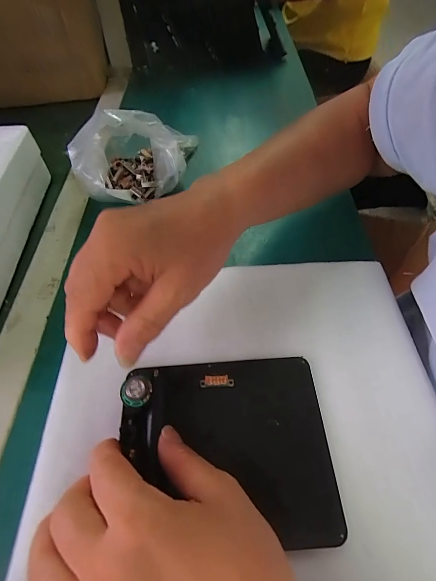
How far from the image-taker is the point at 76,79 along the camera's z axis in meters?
0.543

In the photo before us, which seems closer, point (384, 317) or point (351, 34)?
point (384, 317)

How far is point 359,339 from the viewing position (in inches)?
10.25

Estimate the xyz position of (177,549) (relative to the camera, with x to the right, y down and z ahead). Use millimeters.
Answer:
(-16, 106, 133)

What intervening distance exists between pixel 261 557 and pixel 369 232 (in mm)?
495

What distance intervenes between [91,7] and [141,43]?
9.4 centimetres

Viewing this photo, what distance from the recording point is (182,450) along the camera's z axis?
19.1 centimetres

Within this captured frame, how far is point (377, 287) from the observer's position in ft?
0.937

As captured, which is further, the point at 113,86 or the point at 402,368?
the point at 113,86

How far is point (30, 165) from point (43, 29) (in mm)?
236

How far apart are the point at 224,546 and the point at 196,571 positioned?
15 mm

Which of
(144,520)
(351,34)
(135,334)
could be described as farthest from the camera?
(351,34)

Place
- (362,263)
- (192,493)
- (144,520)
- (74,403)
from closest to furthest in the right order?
(144,520)
(192,493)
(74,403)
(362,263)

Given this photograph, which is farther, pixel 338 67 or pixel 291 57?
pixel 338 67

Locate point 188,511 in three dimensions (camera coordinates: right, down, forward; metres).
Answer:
(-0.013, 0.101, 0.149)

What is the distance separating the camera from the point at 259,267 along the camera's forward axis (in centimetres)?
29.7

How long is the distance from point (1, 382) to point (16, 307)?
0.071 m

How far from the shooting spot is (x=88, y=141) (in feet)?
1.121

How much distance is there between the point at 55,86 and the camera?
1.771 feet

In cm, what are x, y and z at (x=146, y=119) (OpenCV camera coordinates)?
(-7.6, -18.2, 34.8)

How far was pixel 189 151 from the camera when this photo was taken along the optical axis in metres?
0.424

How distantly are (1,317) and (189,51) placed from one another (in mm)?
557

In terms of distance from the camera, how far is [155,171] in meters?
0.362
